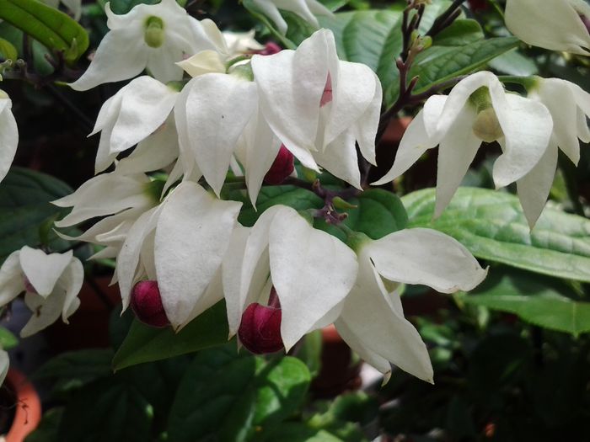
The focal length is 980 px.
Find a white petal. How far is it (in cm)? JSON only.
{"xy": [190, 247], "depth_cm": 15.7}
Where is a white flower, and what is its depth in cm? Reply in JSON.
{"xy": [471, 129], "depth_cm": 16.9}
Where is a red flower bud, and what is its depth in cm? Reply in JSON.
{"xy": [261, 327], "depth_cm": 16.0}
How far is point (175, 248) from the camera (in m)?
0.158
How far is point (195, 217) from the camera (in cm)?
16.1
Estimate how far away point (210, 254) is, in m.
0.157
